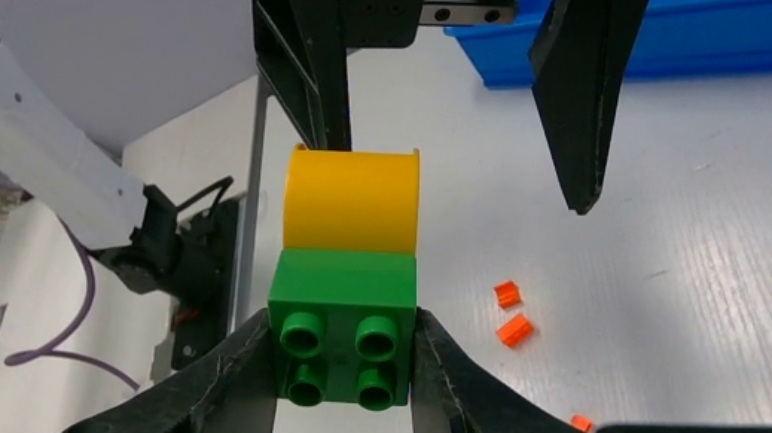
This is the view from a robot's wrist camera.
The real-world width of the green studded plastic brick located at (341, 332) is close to 30 millimetres.
